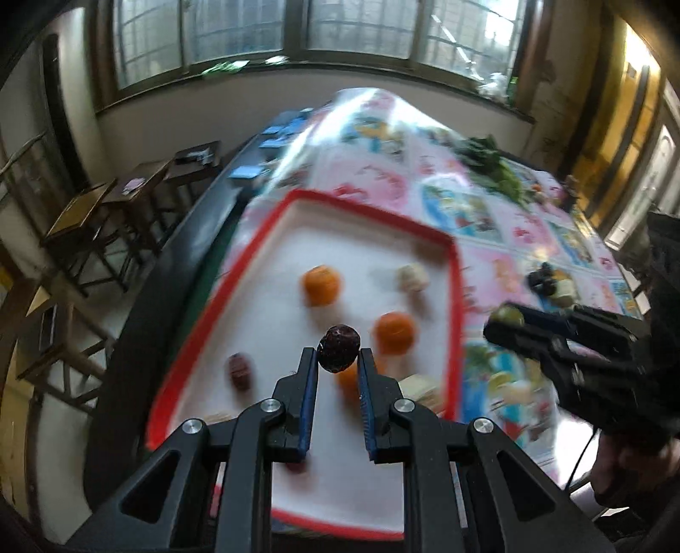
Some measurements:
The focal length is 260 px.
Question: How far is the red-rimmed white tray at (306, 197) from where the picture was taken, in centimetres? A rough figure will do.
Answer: Roughly 29 centimetres from the viewpoint.

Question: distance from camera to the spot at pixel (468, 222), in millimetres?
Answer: 349 millimetres.

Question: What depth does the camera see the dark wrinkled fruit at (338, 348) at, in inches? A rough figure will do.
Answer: Roughly 5 inches from the viewpoint.

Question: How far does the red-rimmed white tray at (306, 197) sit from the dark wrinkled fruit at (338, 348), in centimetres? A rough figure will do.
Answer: It's about 22 centimetres.

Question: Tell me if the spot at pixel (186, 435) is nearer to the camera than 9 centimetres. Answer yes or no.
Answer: Yes.

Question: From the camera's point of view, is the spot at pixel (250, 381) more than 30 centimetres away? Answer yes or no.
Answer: No.

